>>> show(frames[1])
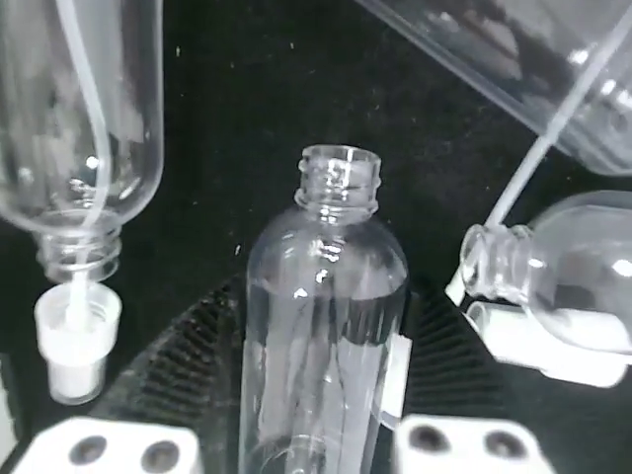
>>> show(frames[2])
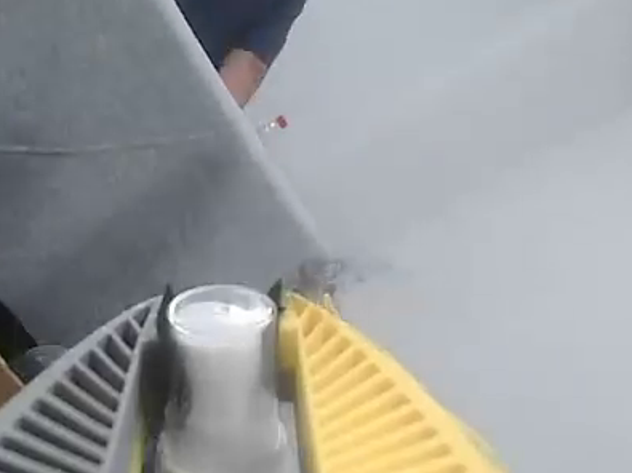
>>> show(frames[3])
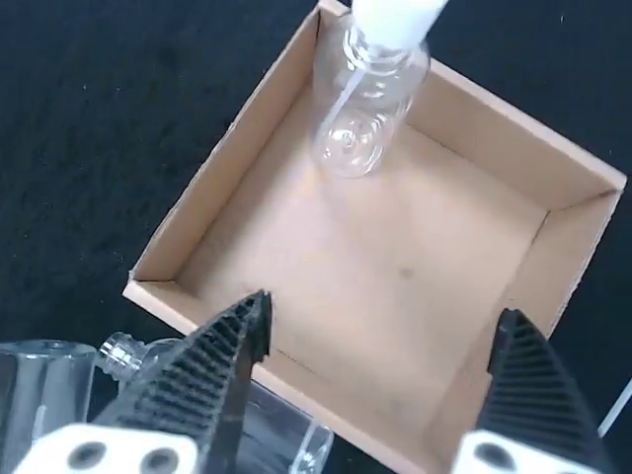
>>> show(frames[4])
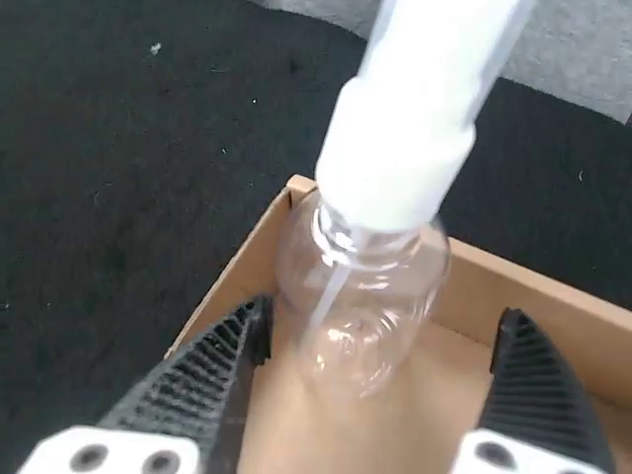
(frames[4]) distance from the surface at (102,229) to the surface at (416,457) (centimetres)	17
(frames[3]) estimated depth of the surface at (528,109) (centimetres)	24
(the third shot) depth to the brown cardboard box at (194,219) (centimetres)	21
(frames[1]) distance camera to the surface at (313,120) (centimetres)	12
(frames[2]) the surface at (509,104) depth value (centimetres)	209
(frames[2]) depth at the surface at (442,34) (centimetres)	227
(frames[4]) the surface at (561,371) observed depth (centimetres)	10
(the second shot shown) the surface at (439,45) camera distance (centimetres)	229
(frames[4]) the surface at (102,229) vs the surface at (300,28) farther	surface at (300,28)
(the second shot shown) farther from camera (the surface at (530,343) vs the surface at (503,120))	surface at (503,120)
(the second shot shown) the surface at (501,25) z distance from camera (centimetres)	231
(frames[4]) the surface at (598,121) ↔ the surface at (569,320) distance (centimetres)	14
